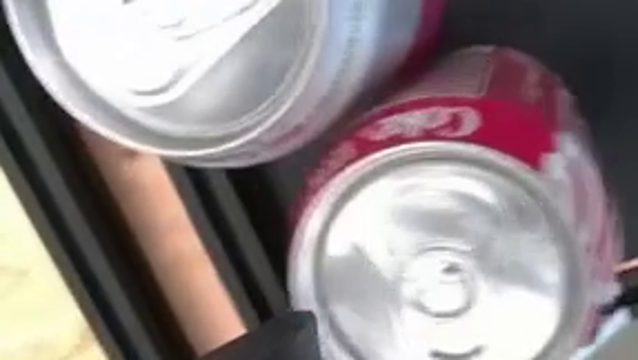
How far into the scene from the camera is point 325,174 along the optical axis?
13.2 cm

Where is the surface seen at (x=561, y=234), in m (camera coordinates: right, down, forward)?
(0.042, 0.009, 0.119)

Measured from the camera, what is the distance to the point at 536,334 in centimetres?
12.3

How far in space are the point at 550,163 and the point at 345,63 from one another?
4.0cm

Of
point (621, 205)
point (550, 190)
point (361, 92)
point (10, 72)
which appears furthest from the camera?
point (10, 72)

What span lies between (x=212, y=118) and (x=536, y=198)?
2.26 inches

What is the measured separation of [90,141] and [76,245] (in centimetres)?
3.8

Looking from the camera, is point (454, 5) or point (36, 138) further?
point (36, 138)

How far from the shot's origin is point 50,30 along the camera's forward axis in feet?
0.437

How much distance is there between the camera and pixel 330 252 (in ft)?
0.426

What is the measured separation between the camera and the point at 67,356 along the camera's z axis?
0.299m

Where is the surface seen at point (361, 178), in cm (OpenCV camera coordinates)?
(0.8, 0.0, 12.6)

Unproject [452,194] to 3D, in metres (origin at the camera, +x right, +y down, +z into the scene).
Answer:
(0.023, 0.002, 0.121)

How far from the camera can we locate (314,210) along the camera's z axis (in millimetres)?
130

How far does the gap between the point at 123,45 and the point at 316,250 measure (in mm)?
46

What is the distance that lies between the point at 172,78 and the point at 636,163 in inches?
6.43

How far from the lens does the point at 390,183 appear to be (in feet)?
0.405

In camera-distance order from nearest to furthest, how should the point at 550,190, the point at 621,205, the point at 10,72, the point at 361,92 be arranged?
the point at 550,190 → the point at 361,92 → the point at 621,205 → the point at 10,72

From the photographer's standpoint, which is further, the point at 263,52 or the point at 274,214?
the point at 274,214

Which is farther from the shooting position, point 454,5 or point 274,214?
point 274,214

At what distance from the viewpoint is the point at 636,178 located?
22.8 cm

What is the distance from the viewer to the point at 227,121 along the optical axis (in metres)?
0.131

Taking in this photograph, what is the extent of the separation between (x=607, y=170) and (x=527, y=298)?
0.418 ft
